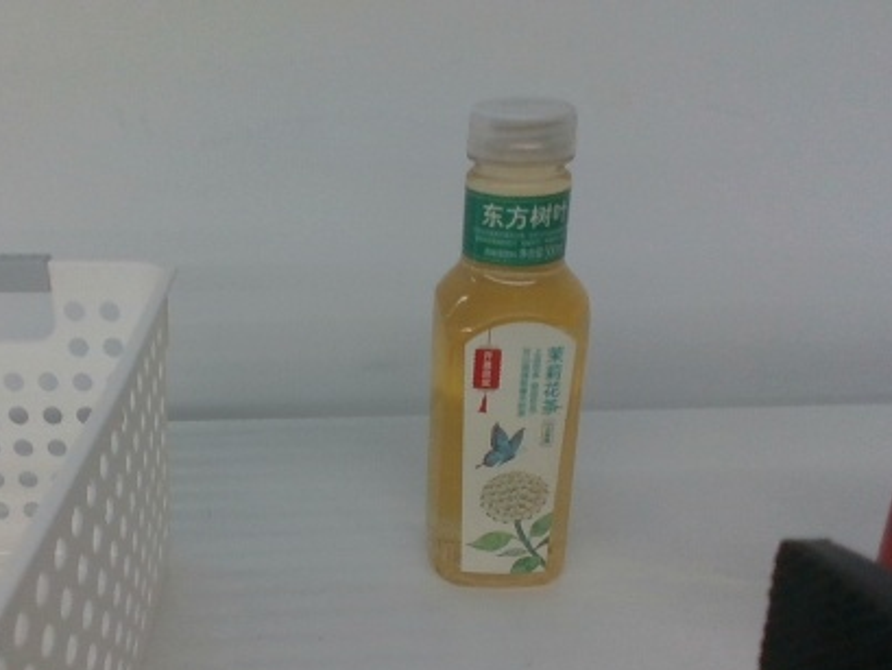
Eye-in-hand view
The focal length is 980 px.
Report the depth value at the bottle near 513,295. 370 millimetres
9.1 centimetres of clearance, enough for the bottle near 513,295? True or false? True
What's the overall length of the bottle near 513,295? 201 millimetres
